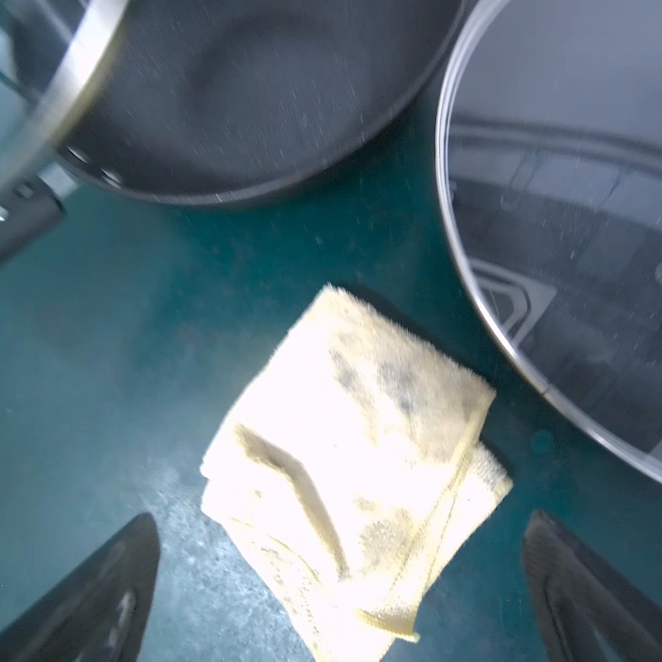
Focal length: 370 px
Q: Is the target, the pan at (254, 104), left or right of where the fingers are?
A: left
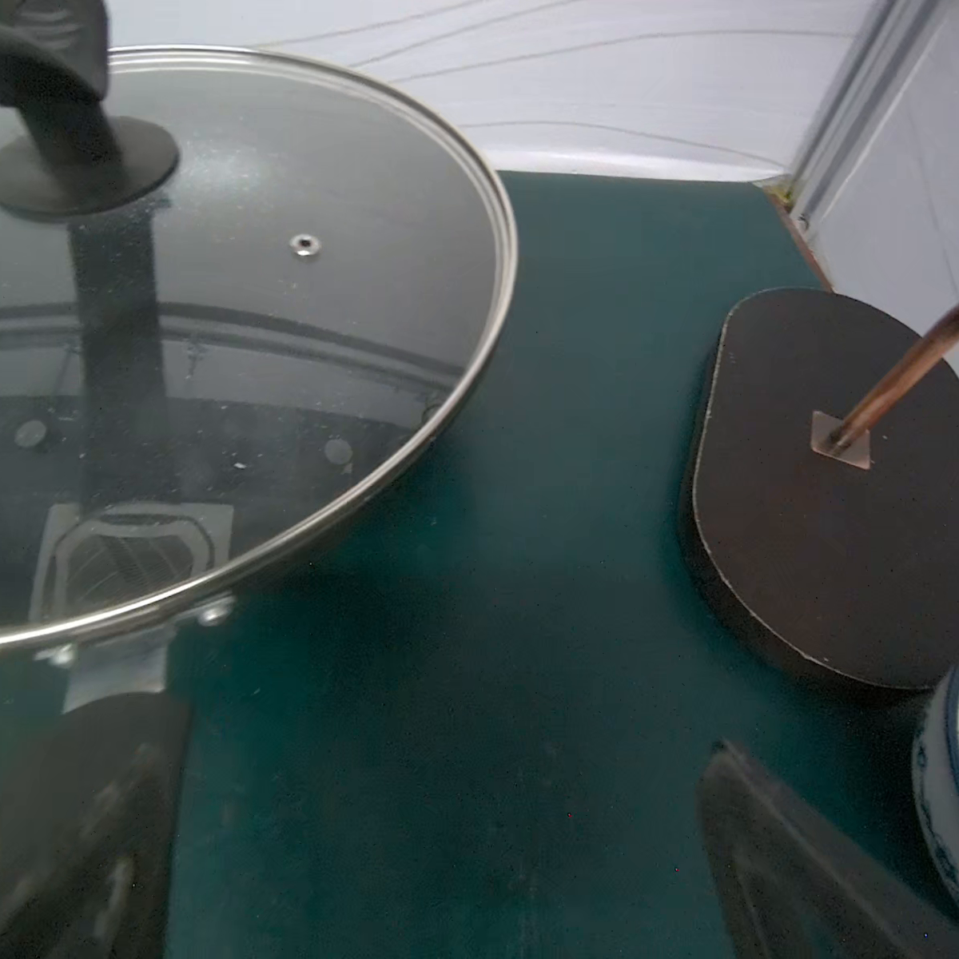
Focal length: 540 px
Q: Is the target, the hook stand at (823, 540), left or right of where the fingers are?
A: right
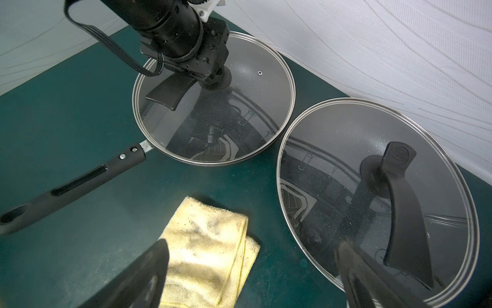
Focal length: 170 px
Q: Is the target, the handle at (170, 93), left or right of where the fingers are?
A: left
